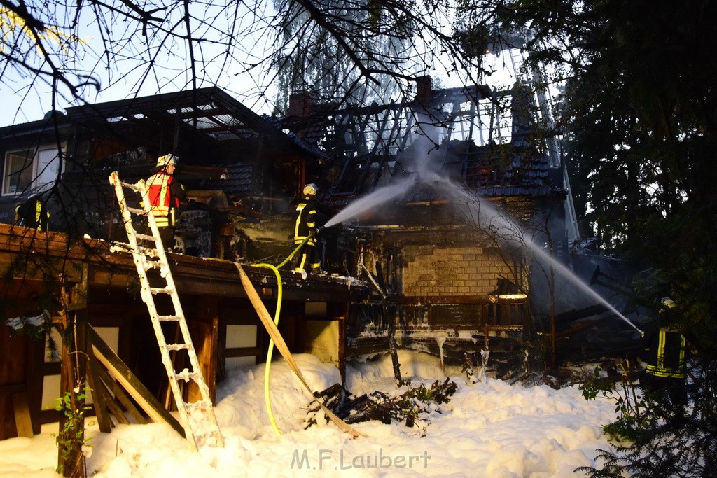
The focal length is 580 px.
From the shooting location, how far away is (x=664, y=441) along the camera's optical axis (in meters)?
3.38

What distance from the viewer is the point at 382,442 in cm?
738

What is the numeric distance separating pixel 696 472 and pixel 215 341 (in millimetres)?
5549

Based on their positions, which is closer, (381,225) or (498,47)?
(498,47)

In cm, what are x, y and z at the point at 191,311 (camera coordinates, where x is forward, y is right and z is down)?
(765, -222, 97)

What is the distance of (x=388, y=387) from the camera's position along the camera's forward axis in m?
10.8

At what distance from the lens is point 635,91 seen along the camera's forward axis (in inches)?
134

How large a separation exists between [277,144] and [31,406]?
359 inches

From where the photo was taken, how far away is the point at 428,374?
12.7 meters

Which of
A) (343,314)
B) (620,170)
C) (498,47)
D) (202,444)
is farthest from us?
(620,170)

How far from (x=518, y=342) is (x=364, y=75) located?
9.06 m

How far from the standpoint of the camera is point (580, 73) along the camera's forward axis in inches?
156

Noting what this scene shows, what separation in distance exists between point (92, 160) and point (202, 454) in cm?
347

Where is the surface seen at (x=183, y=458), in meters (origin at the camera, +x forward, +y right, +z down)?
(5.50, -1.67, 2.09)

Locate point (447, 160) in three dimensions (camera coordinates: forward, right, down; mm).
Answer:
(16281, 2521, -2215)

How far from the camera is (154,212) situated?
7707 millimetres

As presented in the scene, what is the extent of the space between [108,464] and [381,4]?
4571 mm

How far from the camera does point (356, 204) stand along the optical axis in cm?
1411

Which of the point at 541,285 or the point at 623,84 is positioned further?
the point at 541,285

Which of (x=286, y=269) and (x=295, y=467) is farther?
(x=286, y=269)

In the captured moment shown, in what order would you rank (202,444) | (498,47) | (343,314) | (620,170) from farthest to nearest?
(620,170) > (343,314) > (202,444) > (498,47)

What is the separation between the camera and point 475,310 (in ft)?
41.7

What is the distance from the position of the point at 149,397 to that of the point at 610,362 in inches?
358
